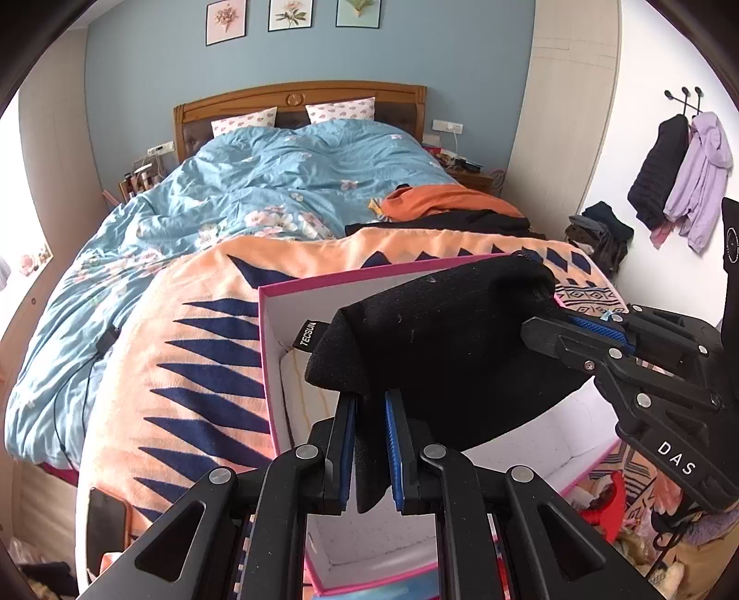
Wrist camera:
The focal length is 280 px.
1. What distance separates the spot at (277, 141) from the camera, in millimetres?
about 1214 mm
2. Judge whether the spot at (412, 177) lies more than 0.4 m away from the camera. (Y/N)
Y
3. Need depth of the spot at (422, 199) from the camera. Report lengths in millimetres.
about 755 mm
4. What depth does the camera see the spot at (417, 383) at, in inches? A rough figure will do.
about 5 in
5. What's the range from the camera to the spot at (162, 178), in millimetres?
about 1454 mm
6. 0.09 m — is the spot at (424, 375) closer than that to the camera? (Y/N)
N
